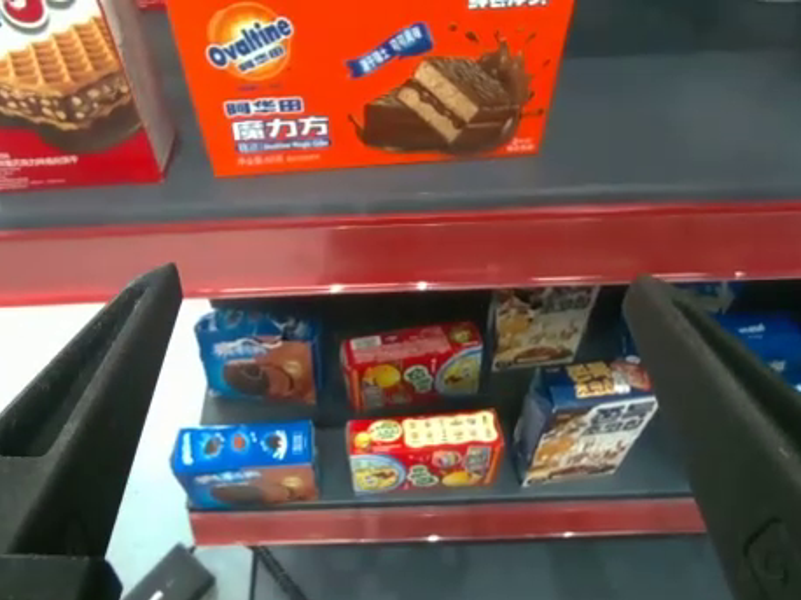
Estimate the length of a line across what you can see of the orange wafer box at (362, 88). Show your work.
Real size ≈ 17.2 cm
Edge pixels: (189, 88), (553, 88)
Size in the image = 553 - 189 = 364 px
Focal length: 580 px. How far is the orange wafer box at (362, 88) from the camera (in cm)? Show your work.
Distance from the camera = focal length * real size / size in the image = 580 * 17.2 / 364 = 27.4 cm
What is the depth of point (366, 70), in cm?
26.4
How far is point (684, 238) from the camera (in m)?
0.293
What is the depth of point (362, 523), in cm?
64.6
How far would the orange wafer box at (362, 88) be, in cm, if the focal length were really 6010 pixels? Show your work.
Distance from the camera = focal length * real size / size in the image = 6010 * 17.2 / 364 = 284.0 cm
